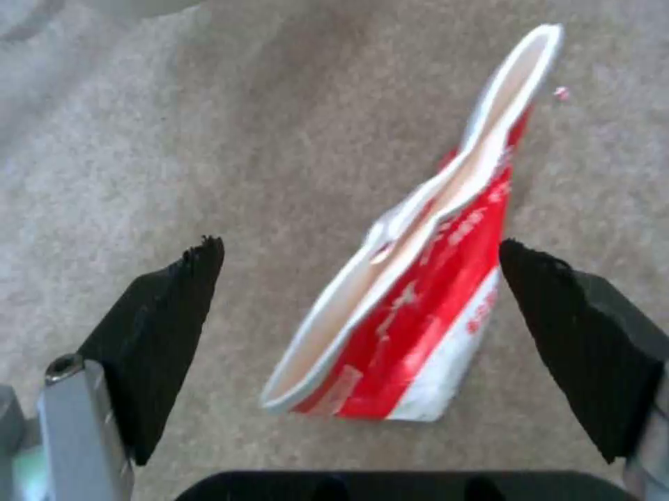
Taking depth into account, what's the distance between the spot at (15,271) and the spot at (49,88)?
The actual distance between the spot at (15,271) and the spot at (49,88) is close to 18 cm.
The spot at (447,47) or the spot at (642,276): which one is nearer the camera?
Of the two, the spot at (447,47) and the spot at (642,276), the one nearest the camera is the spot at (642,276).
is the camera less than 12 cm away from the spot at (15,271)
no
